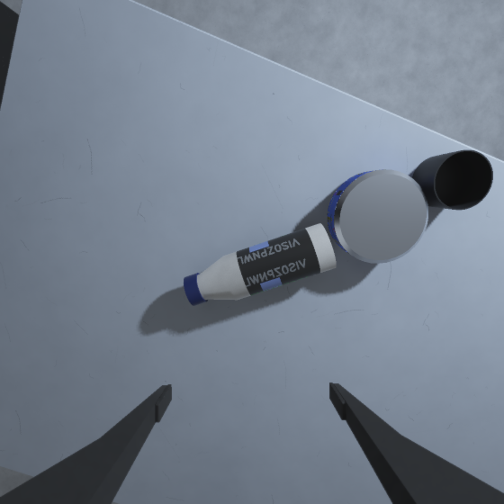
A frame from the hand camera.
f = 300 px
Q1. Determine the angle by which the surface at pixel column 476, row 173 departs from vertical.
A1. 1°

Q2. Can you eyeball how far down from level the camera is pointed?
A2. 78°

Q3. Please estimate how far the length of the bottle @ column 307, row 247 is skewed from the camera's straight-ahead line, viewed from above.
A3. 68°

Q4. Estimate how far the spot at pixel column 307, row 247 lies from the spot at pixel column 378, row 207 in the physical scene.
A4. 72 mm

